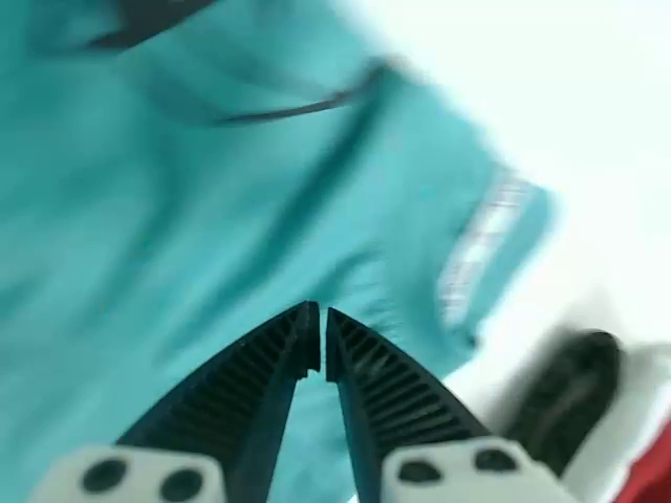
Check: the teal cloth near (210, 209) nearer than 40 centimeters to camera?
yes
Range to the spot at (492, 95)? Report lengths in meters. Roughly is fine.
about 0.21 meters
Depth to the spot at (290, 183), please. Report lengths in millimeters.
about 179 millimeters
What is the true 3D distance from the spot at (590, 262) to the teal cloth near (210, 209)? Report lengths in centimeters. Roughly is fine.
about 18 centimeters
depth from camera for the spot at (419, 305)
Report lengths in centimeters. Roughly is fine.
about 20 centimeters
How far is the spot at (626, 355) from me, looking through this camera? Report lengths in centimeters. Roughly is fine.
about 21 centimeters
